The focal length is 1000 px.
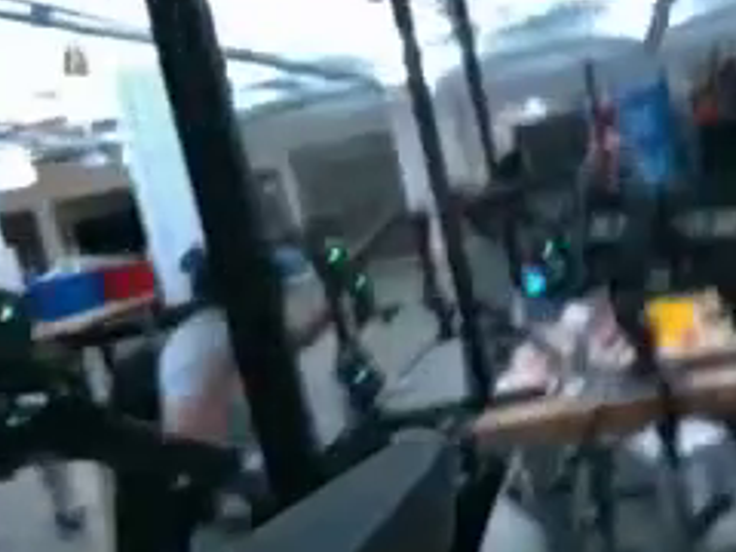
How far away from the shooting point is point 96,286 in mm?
5368

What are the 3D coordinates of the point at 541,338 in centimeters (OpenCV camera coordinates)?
(41.7, 14.9, 234.2)

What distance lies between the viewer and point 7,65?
528.3cm

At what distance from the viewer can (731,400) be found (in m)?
1.803

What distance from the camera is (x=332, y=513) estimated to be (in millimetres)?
83

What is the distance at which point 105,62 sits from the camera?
17.299ft

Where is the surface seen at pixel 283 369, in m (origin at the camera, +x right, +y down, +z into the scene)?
(-0.057, 0.069, 0.763)

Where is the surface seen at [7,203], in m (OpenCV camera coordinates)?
(-1.692, -0.346, 5.356)

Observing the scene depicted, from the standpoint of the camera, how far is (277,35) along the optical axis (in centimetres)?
502.5

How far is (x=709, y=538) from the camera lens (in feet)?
9.067

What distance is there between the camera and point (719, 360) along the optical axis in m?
1.892

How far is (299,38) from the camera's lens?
16.469 feet
